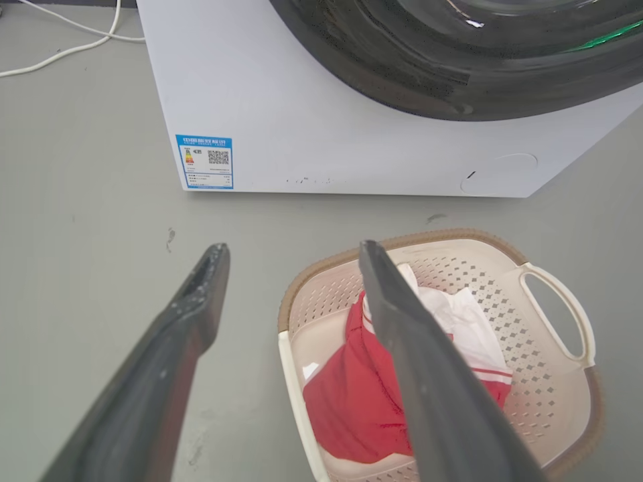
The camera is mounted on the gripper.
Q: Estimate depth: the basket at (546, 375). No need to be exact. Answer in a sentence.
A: The basket at (546, 375) appears at a camera distance of 38 cm.
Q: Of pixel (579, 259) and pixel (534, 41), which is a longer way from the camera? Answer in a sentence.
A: From the camera's viewpoint, the farther of pixel (579, 259) and pixel (534, 41) is pixel (579, 259).
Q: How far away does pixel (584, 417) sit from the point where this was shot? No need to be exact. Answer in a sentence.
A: The distance between the camera and pixel (584, 417) comes out to 33 cm.
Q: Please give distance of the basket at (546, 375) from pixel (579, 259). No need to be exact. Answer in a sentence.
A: A string stretched from the basket at (546, 375) to pixel (579, 259) would measure 31 cm.
